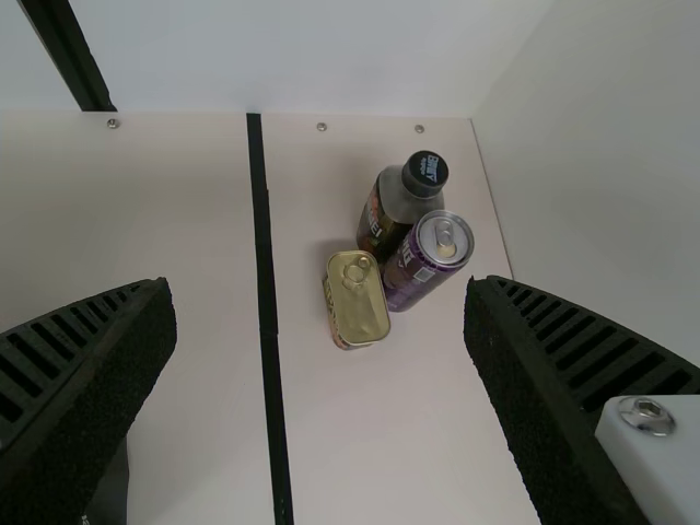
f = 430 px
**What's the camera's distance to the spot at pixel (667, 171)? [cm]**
The distance between the lens and the spot at pixel (667, 171) is 34.9 centimeters.

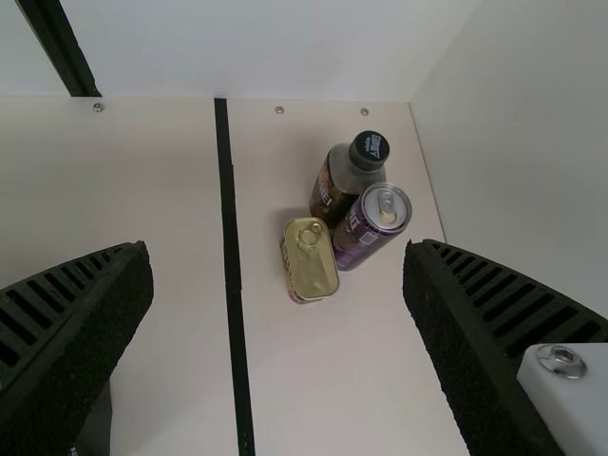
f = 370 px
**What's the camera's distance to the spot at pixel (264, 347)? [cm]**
The distance between the lens and the spot at pixel (264, 347) is 44.7 centimeters.

